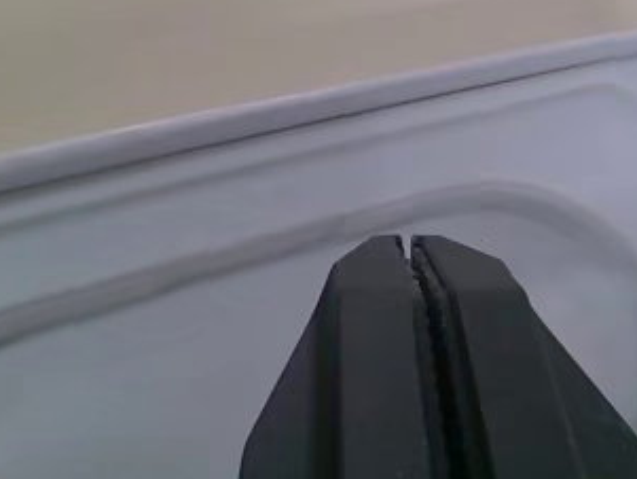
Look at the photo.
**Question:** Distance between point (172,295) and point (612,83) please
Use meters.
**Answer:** around 0.095 meters

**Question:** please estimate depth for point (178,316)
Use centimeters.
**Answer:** around 10.8 centimeters

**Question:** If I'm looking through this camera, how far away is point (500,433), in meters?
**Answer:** around 0.064 meters

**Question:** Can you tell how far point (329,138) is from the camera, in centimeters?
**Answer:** around 12.5 centimeters

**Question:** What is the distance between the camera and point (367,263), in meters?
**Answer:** around 0.086 meters

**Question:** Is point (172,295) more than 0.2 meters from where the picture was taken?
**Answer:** no

